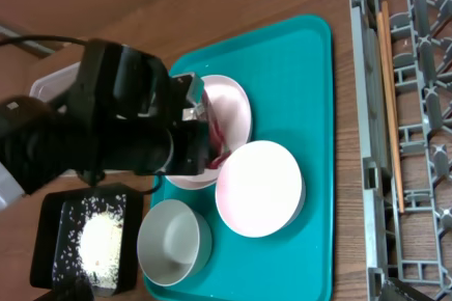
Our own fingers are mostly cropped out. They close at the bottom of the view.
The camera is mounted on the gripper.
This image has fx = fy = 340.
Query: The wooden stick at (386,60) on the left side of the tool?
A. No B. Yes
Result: A
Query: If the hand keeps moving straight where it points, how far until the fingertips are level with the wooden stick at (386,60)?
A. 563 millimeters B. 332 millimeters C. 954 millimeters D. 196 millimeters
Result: B
